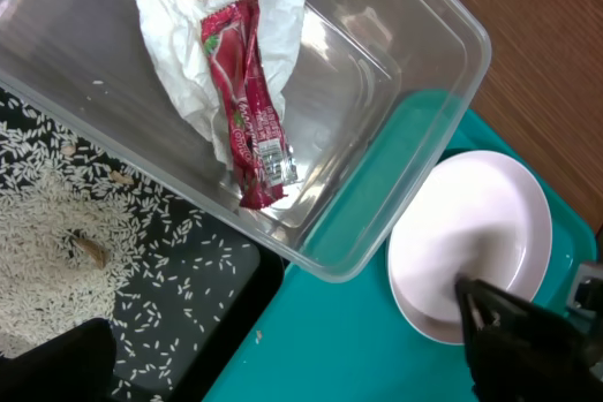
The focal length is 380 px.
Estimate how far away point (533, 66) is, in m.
0.374
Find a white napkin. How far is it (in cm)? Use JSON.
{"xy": [172, 16], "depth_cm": 23.8}
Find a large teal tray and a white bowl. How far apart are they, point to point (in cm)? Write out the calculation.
Large teal tray: at (341, 359), depth ~ 34.8 cm
White bowl: at (472, 230), depth ~ 36.9 cm
Difference in the image plane ~ 17.7 cm
Depth difference = 36.9 - 34.8 = 2.1 cm
Total distance = sqrt(difference in the image plane**2 + depth difference**2) = sqrt(17.7**2 + 2.1**2) = 17.8 cm
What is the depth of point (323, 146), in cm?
31.4
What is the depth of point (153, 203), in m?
0.284
